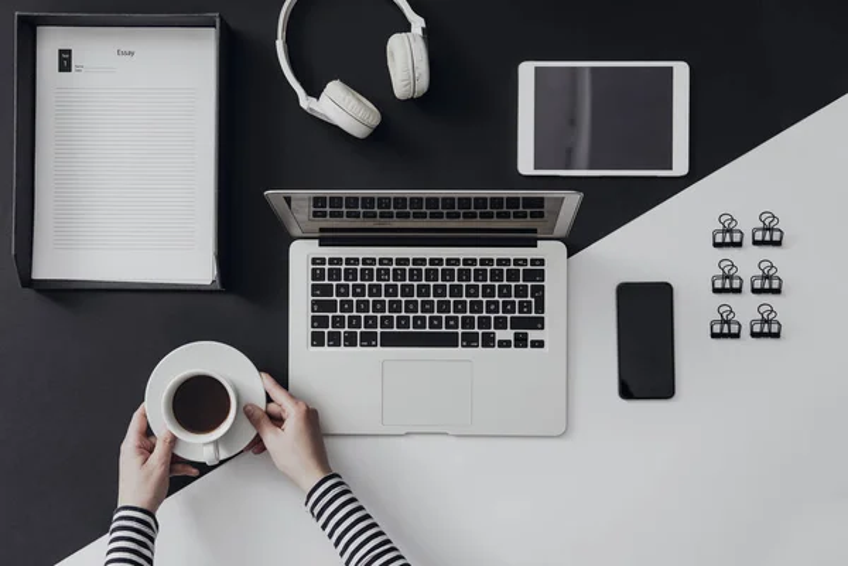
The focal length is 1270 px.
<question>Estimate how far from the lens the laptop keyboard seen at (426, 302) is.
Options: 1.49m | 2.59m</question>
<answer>1.49m</answer>
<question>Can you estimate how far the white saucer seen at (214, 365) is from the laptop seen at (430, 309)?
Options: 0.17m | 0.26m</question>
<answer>0.26m</answer>
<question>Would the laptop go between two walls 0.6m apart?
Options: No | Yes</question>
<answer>Yes</answer>
